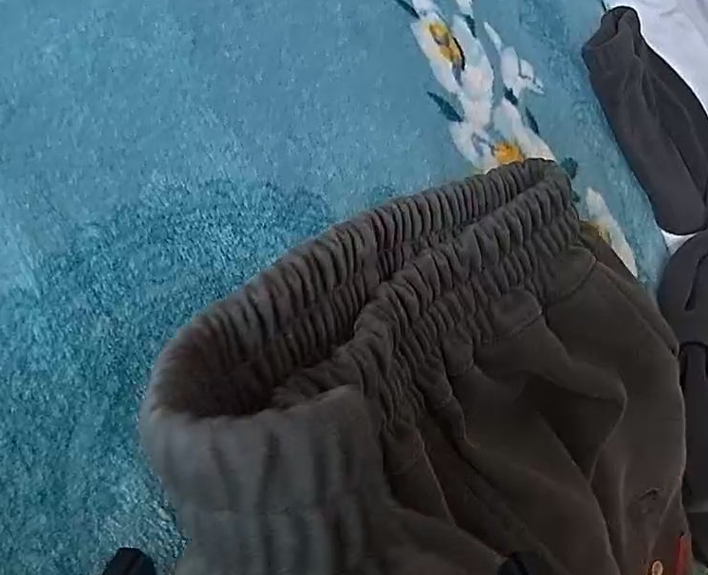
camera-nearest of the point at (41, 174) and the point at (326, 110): The point at (41, 174)
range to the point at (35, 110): 144 mm
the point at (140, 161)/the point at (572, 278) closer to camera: The point at (140, 161)
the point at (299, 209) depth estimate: 191 mm
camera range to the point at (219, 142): 178 mm
